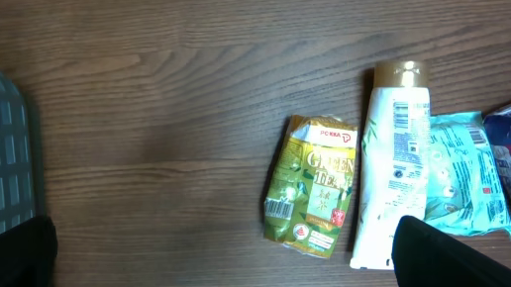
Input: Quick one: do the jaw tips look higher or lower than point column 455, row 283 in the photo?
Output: higher
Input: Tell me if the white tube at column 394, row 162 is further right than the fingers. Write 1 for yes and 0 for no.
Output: 1
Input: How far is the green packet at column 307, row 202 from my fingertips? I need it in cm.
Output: 24.2cm
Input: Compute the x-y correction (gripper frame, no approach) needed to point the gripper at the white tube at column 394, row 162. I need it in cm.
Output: 17.1cm right, 10.2cm down
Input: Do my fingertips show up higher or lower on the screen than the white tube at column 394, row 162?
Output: lower
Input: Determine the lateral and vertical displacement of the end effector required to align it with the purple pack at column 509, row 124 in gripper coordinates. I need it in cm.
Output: 27.4cm right, 6.3cm down
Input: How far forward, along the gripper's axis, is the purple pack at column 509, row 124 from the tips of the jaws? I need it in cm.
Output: 19.8cm
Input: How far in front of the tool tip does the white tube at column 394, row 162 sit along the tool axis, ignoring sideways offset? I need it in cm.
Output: 19.0cm
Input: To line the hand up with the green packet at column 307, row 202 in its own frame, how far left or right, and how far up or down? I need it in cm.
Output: 8.7cm right, 13.9cm down
